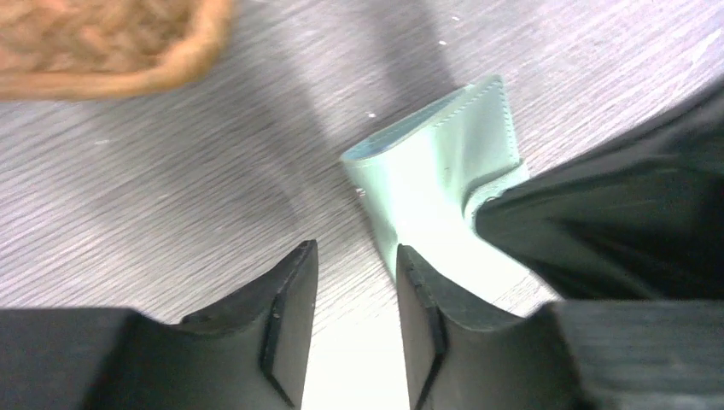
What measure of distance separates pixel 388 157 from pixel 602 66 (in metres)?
0.143

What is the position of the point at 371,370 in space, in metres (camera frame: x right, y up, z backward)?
(0.005, -0.087, -0.195)

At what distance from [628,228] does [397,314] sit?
4.79 inches

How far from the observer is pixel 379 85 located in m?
0.155

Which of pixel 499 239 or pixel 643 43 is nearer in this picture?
pixel 499 239

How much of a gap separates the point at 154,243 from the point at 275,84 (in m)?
0.076

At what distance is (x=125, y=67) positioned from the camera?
0.119 metres

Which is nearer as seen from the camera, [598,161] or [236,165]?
[598,161]

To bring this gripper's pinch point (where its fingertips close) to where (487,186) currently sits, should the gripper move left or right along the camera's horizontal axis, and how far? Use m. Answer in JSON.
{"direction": "right", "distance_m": 0.059}

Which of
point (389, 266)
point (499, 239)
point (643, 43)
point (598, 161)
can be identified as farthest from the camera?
point (643, 43)

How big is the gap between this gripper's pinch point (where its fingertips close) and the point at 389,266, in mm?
33

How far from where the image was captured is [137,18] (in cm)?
11.8

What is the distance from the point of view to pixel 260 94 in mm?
139

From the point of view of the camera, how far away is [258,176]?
0.146 meters

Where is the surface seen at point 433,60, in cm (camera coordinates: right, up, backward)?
(3.1, 6.4, -16.0)

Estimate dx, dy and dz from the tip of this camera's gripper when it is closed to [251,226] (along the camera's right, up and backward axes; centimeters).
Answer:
(-4.2, 1.0, -0.2)

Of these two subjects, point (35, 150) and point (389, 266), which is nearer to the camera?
point (35, 150)

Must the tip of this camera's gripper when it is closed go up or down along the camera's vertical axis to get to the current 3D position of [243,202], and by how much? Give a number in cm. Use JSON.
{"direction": "up", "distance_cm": 2.0}

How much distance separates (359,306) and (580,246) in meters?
0.105

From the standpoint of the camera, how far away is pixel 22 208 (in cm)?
12.1

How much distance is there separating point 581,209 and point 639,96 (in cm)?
16.6

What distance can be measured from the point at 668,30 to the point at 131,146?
0.917ft

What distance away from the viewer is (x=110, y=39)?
4.60 inches

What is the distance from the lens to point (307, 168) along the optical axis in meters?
0.153

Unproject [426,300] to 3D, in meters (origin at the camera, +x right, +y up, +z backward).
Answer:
(0.015, -0.022, -0.087)

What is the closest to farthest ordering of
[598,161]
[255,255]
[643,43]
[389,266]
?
1. [598,161]
2. [255,255]
3. [389,266]
4. [643,43]

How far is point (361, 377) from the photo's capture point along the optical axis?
0.194m
